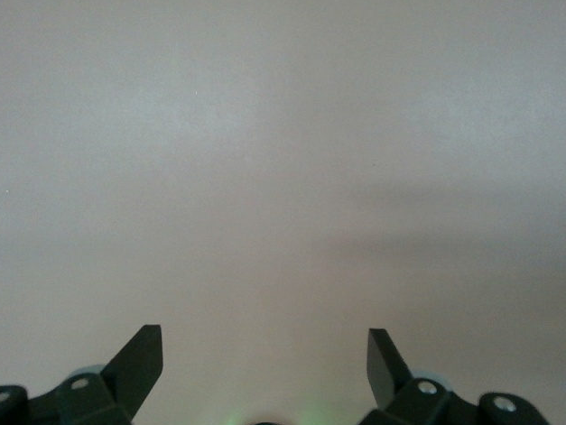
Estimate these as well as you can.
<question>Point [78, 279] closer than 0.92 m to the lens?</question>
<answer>yes</answer>
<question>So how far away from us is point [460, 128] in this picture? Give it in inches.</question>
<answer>about 22.6 in</answer>
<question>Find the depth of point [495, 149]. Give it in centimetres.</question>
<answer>about 57.6 cm</answer>
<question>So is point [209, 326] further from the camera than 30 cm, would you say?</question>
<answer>yes</answer>
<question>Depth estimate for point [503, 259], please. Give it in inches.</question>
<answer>about 23.8 in</answer>
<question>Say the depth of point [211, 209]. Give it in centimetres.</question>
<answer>about 61.2 cm</answer>
